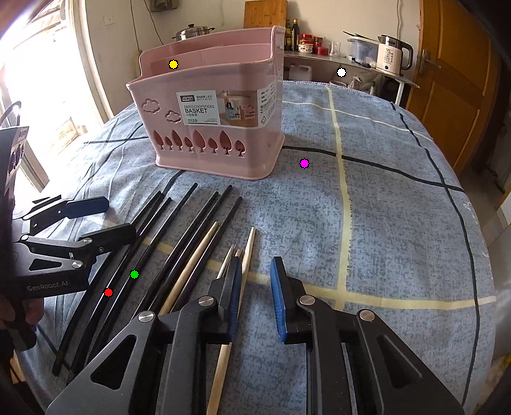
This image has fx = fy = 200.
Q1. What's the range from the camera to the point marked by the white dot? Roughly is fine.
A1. Around 105 cm.

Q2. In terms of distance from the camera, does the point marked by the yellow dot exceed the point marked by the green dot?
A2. Yes.

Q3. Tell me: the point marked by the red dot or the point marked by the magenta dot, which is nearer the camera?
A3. The point marked by the red dot.

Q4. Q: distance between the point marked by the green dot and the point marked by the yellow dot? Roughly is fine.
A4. It's about 21 cm.

